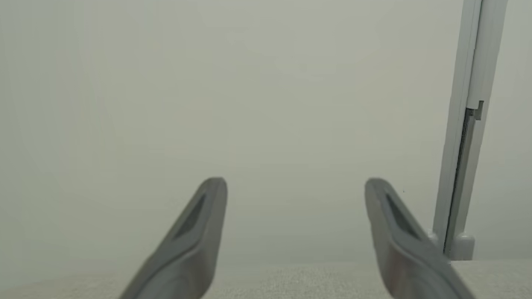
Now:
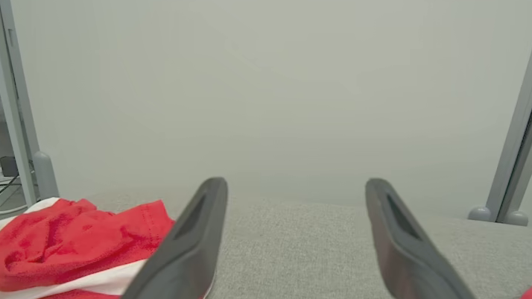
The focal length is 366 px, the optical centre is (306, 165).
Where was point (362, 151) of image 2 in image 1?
[303, 194]
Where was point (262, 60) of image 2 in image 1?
[186, 112]
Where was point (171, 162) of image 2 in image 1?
[99, 229]
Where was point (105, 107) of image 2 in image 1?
[16, 179]
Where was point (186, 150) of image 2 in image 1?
[114, 215]
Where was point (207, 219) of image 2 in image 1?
on the gripper
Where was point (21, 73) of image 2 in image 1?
out of view
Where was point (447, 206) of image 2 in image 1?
hidden
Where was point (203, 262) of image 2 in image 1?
on the gripper
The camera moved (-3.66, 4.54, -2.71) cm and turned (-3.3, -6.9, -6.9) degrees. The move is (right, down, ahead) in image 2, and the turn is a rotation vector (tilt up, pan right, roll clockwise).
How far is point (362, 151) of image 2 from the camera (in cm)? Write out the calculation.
Same point in image 1: (303, 194)
Lens distortion: small
Corrected for the turn = (303, 194) rotated by (3.3, 6.9, 6.9) degrees = (345, 175)
Shift in y = 175 - 151 = 24 px
Pixels from centre = 175 - 165 = 10 px
Depth = (focal length * move down - pixels from centre * move ahead) / shift = (366 * 4.54 - 10 * (-2.71)) / 24 = (1661.64 - (-27.1)) / 24 = 1688.74 / 24 = 70.4 cm
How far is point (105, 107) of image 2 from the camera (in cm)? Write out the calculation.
Same point in image 1: (16, 179)
Lens distortion: too large to triangulate
Depth by eye ≈ 75.6 cm
